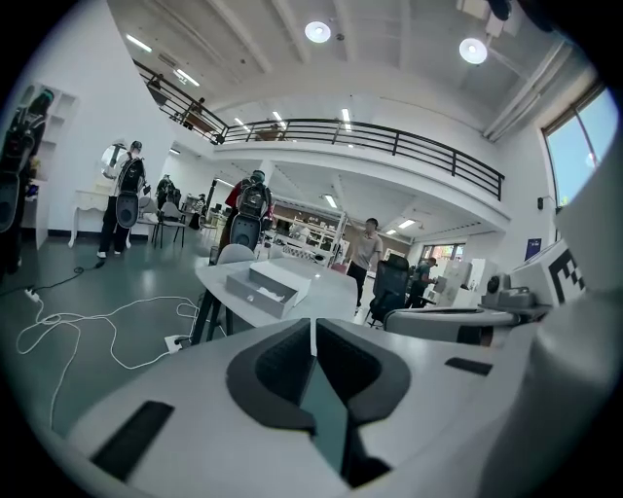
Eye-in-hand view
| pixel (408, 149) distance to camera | 7.5 ft |
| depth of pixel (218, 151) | 11.9 ft |
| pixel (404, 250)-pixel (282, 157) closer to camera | pixel (282, 157) |
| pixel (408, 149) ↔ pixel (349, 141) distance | 4.0 ft |
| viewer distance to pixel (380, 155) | 7.5 ft |
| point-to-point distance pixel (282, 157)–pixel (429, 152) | 10.2 ft |
